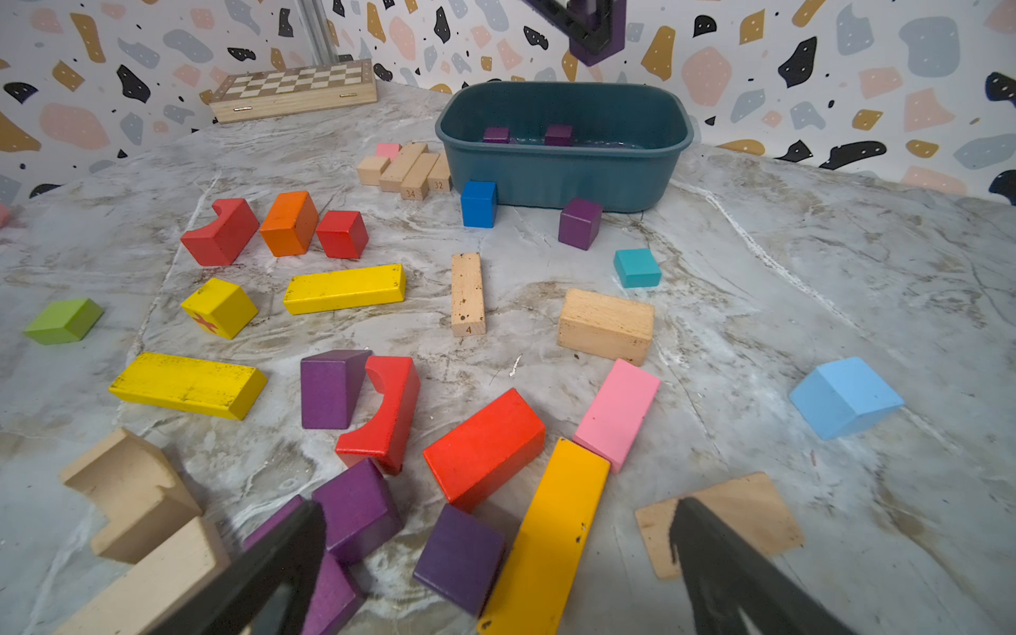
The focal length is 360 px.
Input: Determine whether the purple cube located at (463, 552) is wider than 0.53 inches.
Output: yes
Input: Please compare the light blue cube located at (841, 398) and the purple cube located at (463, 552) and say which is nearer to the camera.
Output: the purple cube
